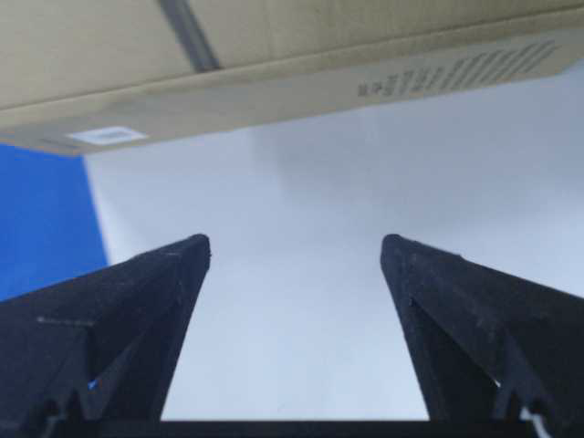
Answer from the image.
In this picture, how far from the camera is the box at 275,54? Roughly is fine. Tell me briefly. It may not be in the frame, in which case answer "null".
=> In this image, the depth of the box at 275,54 is roughly 20 centimeters.
